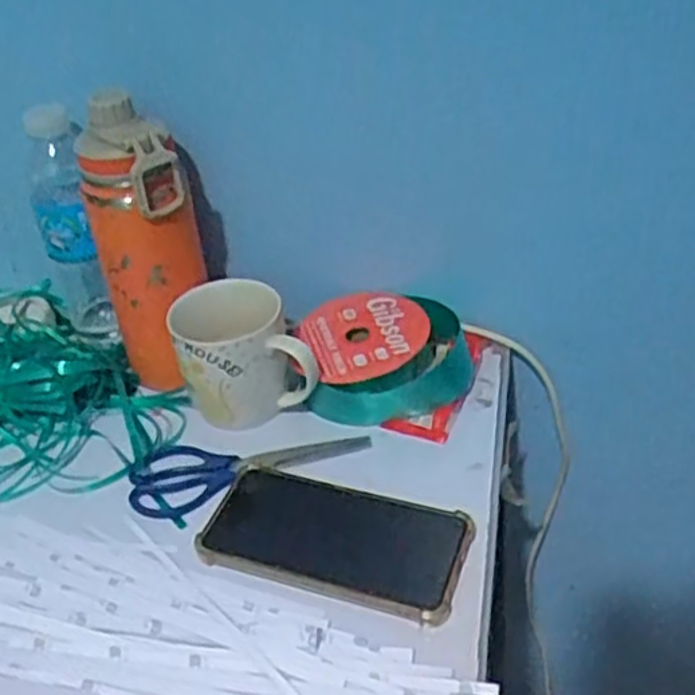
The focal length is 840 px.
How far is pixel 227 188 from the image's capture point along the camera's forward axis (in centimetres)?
64.8

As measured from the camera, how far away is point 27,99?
0.636 m

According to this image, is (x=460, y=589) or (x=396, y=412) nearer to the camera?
(x=460, y=589)

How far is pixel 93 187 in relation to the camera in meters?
0.605

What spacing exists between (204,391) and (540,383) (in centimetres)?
28.4

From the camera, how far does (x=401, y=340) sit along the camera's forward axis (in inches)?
25.24

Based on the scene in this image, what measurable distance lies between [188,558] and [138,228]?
0.234 metres

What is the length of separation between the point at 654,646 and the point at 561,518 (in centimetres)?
20.7

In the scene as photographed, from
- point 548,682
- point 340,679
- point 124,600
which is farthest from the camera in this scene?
point 548,682

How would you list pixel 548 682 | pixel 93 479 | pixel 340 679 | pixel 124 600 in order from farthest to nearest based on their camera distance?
pixel 548 682 > pixel 93 479 > pixel 124 600 > pixel 340 679

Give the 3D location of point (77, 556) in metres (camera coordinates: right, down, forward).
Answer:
(-0.179, 0.138, 0.563)

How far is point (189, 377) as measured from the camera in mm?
629

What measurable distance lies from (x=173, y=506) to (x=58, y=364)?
0.566 ft

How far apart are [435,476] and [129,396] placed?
25.8cm

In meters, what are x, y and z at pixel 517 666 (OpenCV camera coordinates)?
(0.195, 0.366, 0.984)

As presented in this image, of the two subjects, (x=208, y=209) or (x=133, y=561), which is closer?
(x=133, y=561)

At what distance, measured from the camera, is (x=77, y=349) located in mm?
713

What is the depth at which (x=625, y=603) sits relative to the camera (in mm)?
881

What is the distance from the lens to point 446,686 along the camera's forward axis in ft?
1.540

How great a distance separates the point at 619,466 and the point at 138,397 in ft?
1.418

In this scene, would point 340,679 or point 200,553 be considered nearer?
point 340,679

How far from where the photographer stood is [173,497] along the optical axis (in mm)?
599

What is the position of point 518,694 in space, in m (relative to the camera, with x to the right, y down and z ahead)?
(0.202, 0.409, 1.013)
